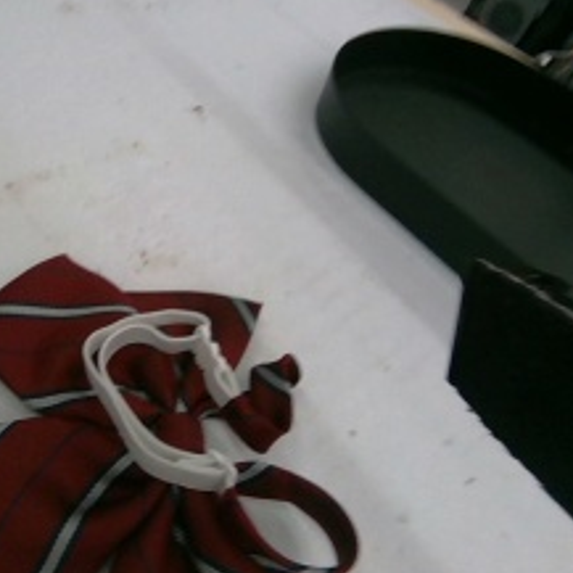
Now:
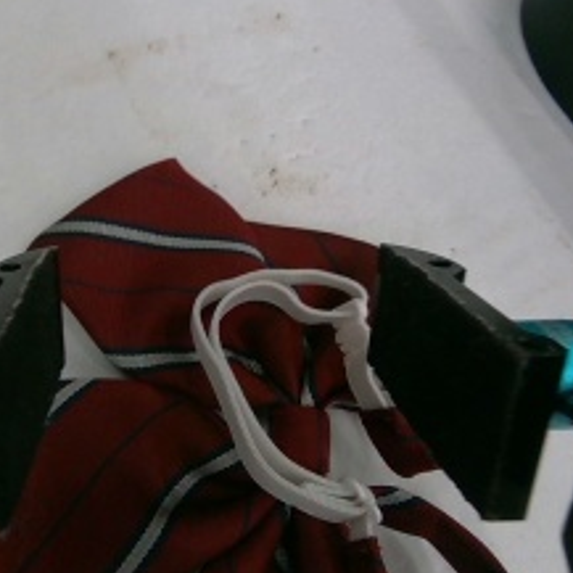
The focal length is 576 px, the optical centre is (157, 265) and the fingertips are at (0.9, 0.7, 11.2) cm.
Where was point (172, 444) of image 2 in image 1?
[82, 460]
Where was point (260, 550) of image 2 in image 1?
[158, 528]
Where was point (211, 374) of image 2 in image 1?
[102, 397]
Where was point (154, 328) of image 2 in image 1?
[59, 375]
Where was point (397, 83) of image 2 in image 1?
[231, 180]
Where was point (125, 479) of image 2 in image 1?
[45, 493]
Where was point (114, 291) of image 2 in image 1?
[25, 353]
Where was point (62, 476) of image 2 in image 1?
out of view
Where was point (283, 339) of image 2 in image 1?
[159, 370]
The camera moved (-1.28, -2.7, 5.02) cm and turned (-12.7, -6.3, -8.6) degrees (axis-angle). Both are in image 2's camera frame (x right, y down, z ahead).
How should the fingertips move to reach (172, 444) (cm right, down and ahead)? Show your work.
Match in image 1: (82, 460)
Lens distortion: small
With the camera's turn undone = (82, 460) rotated by (12.7, 6.3, 8.6) degrees = (130, 317)
Disparity in y = 317 − 444 = -127 px
Pixels from centre = 317 − 265 = 52 px
Depth = (focal length × move down − pixels from centre × move ahead) / disparity = (576 × (-2.7) − 52 × 5.02) / (-127) = (-1555.2 − 261.04) / (-127) = -1816.24 / (-127) = 14.3 cm
Right of the camera = (x − centre x) × depth / focal length = (172 − 157) × 14.3 / 576 = 0.4 cm
Down from the camera = (y − centre y) × depth / focal length = (444 − 265) × 14.3 / 576 = 4.4 cm
Offset = (right, down, depth) − fingertips = (0.4, 4.4, 14.3) − (0.9, 0.7, 11.2) = (-0.5, 3.7, 3.1) cm
Would the fingertips close on that exact spot? no
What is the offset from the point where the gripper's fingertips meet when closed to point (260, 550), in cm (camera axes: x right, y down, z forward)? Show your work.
Match in image 1: (158, 528)
Lens distortion: small
With the camera's turn undone = (158, 528) rotated by (12.7, 6.3, 8.6) degrees = (192, 389)
Disparity in y = 389 − 550 = -161 px
Pixels from centre = 389 − 265 = 124 px
Depth = (focal length × move down − pixels from centre × move ahead) / disparity = (576 × (-2.7) − 124 × 5.02) / (-161) = (-1555.2 − 622.48) / (-161) = -2177.68 / (-161) = 13.5 cm
Right of the camera = (x − centre x) × depth / focal length = (260 − 157) × 13.5 / 576 = 2.4 cm
Down from the camera = (y − centre y) × depth / focal length = (550 − 265) × 13.5 / 576 = 6.7 cm
Offset = (right, down, depth) − fingertips = (2.4, 6.7, 13.5) − (0.9, 0.7, 11.2) = (1.5, 6.0, 2.3) cm
Would the fingertips close on that exact spot? no
